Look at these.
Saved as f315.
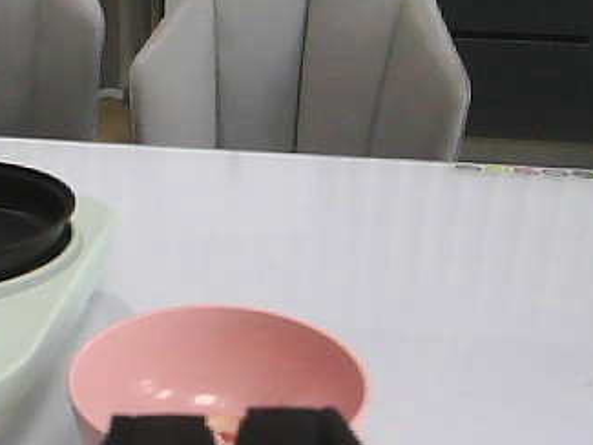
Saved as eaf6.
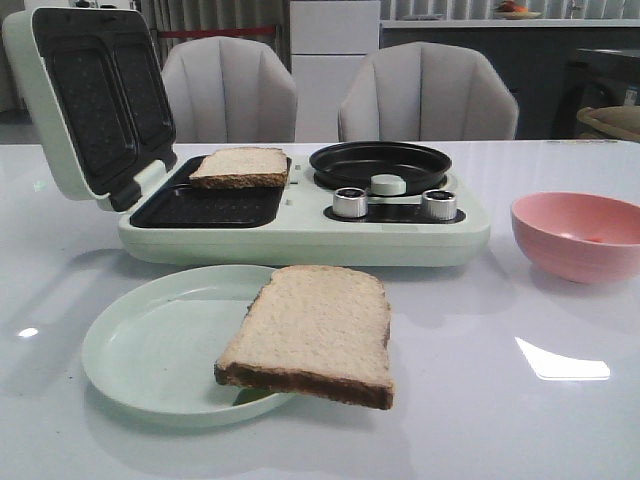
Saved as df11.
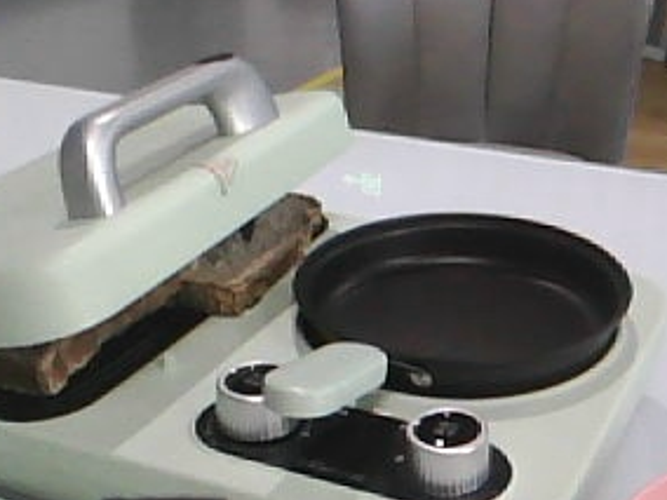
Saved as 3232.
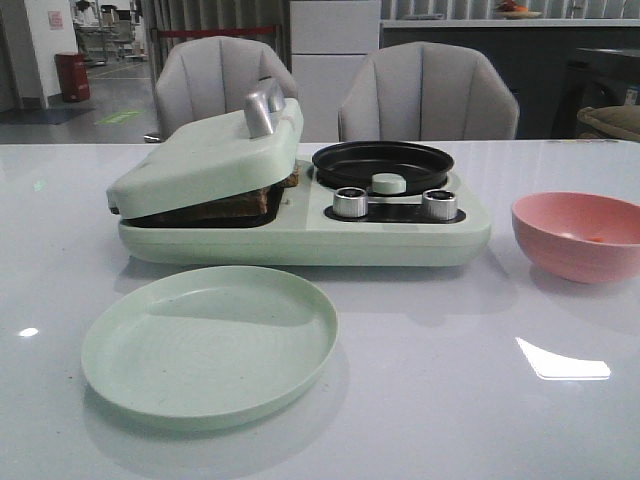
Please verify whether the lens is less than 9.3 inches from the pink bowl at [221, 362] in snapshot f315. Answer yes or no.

no

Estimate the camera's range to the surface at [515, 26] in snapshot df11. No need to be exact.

The surface at [515, 26] in snapshot df11 is at a depth of 71 inches.

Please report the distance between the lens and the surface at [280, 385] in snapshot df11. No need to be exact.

The depth at the surface at [280, 385] in snapshot df11 is 17 inches.

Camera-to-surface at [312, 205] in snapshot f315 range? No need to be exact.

Measured from the camera, the surface at [312, 205] in snapshot f315 is 31 inches away.

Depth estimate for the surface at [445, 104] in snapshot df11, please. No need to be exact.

By my estimate, the surface at [445, 104] in snapshot df11 is 73 inches from the camera.

